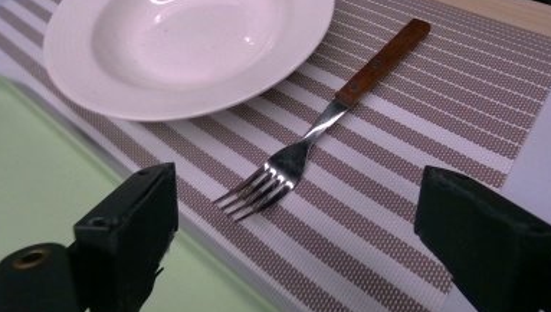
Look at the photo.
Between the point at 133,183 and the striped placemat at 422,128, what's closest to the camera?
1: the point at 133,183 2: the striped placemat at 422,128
1: the point at 133,183

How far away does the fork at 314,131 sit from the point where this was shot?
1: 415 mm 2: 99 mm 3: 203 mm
3: 203 mm

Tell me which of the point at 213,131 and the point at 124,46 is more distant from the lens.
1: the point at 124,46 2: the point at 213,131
1: the point at 124,46

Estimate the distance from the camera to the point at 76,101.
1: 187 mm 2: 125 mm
1: 187 mm

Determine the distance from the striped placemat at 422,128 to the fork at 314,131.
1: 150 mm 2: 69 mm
2: 69 mm

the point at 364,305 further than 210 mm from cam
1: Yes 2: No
2: No

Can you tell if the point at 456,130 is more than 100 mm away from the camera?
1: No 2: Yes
2: Yes

